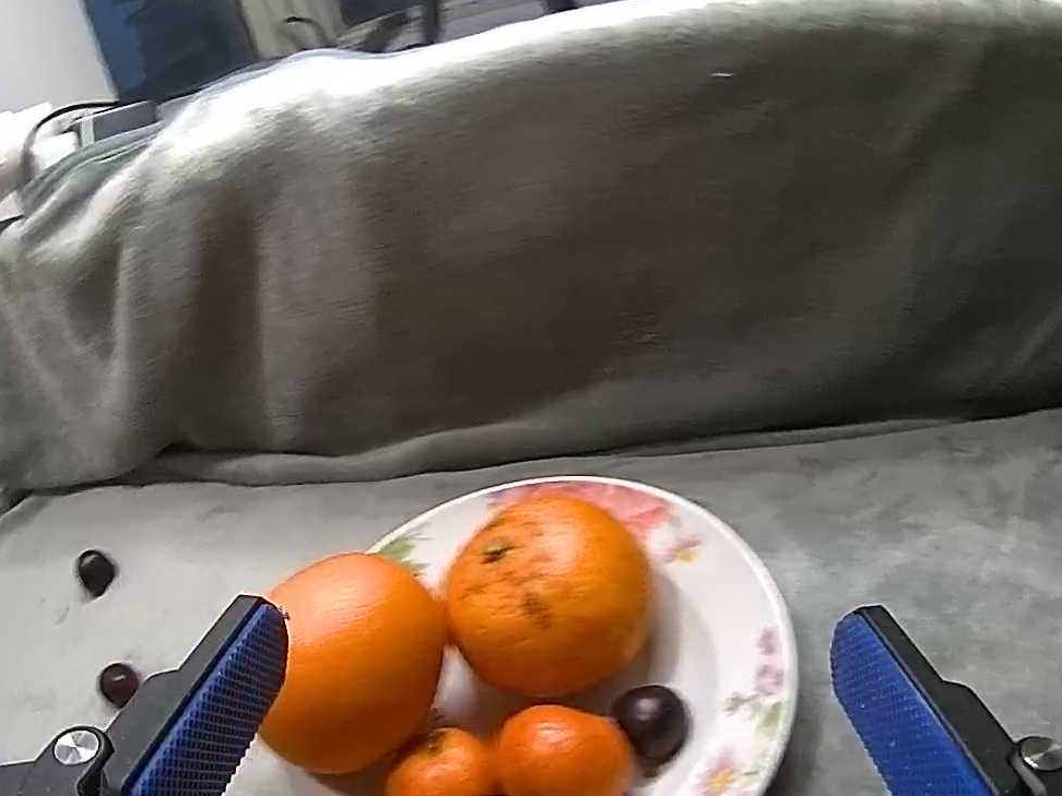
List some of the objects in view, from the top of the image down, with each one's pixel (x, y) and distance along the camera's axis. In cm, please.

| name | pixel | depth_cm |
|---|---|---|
| dark purple grape | [95, 570] | 32.9 |
| large orange fruit | [552, 597] | 19.8 |
| large orange fruit | [367, 640] | 18.0 |
| dark purple grape | [118, 682] | 25.8 |
| dark purple grape | [655, 721] | 19.3 |

